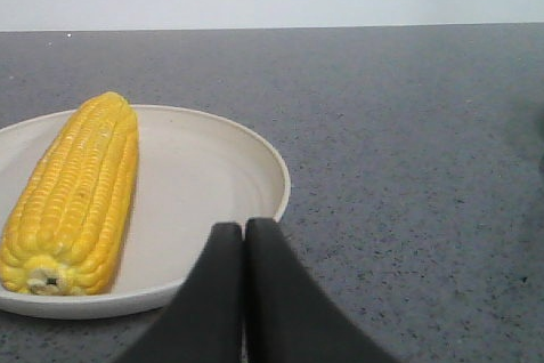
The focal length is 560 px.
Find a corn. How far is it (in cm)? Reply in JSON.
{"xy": [61, 245], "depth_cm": 22.7}
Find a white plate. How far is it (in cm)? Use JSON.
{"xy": [206, 171], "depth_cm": 36.2}
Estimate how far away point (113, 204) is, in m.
0.27
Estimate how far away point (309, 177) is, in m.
0.37
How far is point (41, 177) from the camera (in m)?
0.26
